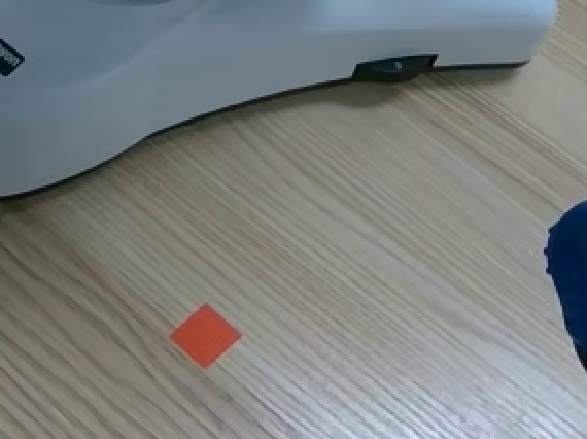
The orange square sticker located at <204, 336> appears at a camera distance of 0.303 metres.
